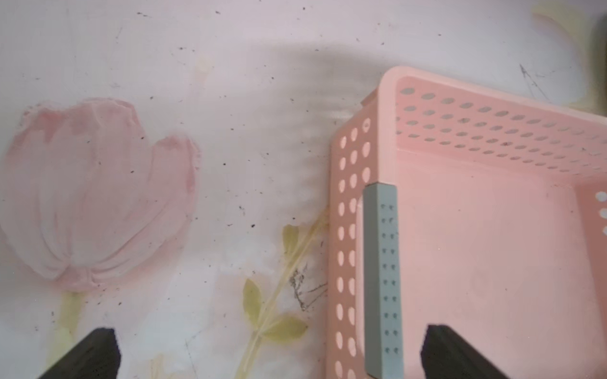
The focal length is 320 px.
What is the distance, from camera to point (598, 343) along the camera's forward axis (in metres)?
0.31

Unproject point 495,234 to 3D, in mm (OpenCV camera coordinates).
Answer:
(157, 33, 292)

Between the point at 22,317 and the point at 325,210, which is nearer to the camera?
the point at 22,317

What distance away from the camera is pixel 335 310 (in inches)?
8.22

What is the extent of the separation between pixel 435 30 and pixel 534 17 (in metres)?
0.15

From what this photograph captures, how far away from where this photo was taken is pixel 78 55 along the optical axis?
190 mm

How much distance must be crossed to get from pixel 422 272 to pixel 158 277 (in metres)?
0.18

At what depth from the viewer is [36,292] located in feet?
0.53

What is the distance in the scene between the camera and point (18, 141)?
0.17 meters

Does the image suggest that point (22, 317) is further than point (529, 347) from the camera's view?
No

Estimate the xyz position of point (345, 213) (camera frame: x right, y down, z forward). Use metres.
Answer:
(0.025, 0.013, 0.209)

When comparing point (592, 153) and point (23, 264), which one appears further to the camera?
point (592, 153)

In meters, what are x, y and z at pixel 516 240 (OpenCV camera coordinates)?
(0.179, 0.039, 0.299)

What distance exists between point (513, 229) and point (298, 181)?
0.20 meters

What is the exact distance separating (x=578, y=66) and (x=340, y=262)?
1.268ft

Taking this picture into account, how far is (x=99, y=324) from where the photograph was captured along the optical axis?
6.77 inches

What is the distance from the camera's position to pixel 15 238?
0.16m

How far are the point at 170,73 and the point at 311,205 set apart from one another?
13.1 cm

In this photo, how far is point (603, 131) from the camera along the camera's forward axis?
250 mm

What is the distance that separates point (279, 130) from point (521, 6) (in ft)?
1.11

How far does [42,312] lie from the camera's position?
162 millimetres

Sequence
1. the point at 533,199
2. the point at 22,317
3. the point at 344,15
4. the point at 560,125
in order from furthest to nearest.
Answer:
1. the point at 533,199
2. the point at 344,15
3. the point at 560,125
4. the point at 22,317

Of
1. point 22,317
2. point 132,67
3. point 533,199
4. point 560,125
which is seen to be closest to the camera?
point 22,317
